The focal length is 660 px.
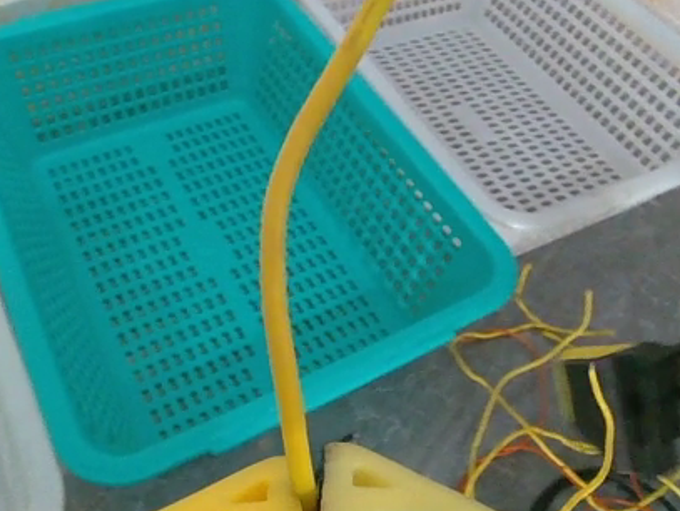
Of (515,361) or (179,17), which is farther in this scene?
(179,17)

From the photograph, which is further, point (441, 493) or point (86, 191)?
point (86, 191)

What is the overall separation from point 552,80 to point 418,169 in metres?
0.28

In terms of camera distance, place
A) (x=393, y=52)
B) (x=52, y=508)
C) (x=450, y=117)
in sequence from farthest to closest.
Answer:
(x=393, y=52) → (x=450, y=117) → (x=52, y=508)

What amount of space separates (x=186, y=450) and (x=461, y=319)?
0.15 m

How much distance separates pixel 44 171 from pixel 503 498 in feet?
1.35

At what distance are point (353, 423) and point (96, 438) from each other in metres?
0.17

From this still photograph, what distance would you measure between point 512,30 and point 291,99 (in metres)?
0.27

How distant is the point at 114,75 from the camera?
1.677 feet

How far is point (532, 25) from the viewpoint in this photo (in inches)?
25.11

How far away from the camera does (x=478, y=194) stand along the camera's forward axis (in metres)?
0.41

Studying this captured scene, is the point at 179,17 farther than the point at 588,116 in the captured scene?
No

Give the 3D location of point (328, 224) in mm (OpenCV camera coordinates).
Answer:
(-9, -24, 509)

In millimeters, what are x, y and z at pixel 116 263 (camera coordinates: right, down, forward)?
(-163, 5, 471)

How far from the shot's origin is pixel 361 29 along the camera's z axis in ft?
0.24

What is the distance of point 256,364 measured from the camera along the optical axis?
0.43m

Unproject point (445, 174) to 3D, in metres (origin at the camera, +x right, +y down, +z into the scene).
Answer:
(0.066, -0.051, 0.415)

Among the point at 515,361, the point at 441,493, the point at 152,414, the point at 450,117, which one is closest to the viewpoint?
the point at 441,493

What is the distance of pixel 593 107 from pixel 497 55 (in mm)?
115

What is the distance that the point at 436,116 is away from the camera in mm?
596

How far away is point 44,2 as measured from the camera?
486mm

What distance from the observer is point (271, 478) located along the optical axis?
3.21 inches

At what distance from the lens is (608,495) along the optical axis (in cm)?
41.3
